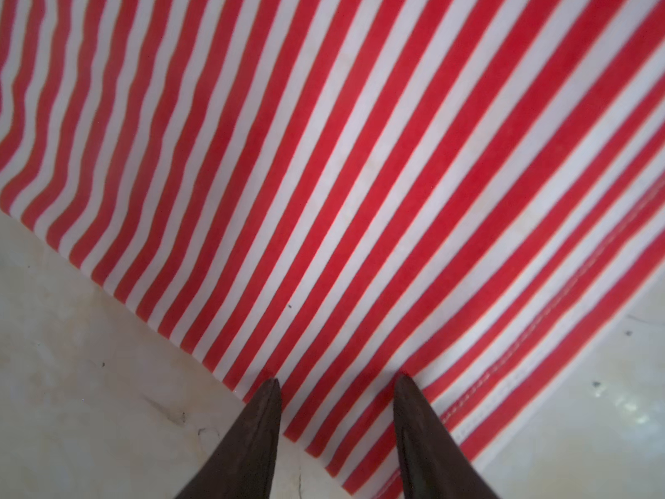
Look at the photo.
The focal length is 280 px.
what depth is the spot at x=405, y=418 at
(Unit: centimeters) Answer in JSON.
=> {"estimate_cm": 8.1}
How far back from the lens is the spot at x=210, y=217, in centimeters? Answer in JSON.
=> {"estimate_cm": 9.3}
In this image, is the spot at x=46, y=118 over 20 cm away from the camera? Answer in JSON.
=> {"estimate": false}
What distance separates the spot at x=523, y=347 from the camera, in centimeters? Answer in JSON.
=> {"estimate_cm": 8.7}
What's the z-distance of the spot at x=466, y=361 from the camera, in centimeters? Answer in JSON.
=> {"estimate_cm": 9.1}
From this vantage point, how far off is the spot at x=567, y=270, in centimeters? Answer in JSON.
=> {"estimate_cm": 7.9}
